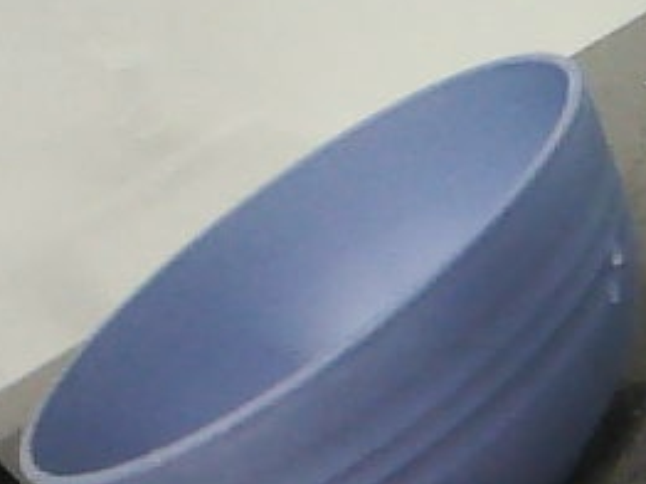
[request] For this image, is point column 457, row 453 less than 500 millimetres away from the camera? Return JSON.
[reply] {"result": true}
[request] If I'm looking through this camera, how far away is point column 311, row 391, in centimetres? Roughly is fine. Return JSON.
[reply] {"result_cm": 20}
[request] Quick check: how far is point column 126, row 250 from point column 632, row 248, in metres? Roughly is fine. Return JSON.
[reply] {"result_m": 0.42}
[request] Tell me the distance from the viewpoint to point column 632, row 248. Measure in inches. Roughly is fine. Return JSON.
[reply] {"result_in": 10}
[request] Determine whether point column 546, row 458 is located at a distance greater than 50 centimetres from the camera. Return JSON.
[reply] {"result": false}
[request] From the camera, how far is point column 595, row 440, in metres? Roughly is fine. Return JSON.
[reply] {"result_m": 0.27}
